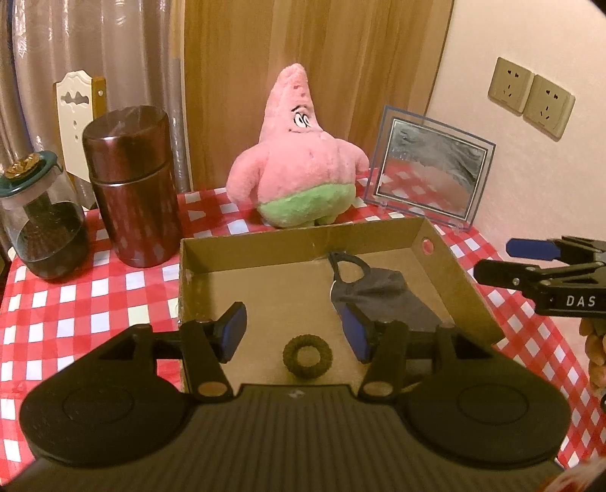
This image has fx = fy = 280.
How far away does the dark grey face mask at (379, 291) sit from the point where this was shot? [mm] Leave out the unit.
=> 333
Given the pink star plush at (299, 159) and the surface at (197, 178), return the one closer to the camera.
=> pink star plush at (299, 159)
How far does the brown metal canister at (133, 186) sit from the shallow cardboard box at (303, 235)? [mm] Leave out the unit.
=> 214
Compute the depth of the brown metal canister at (133, 186) in camera coordinates. [mm] Leave out the unit.
=> 275
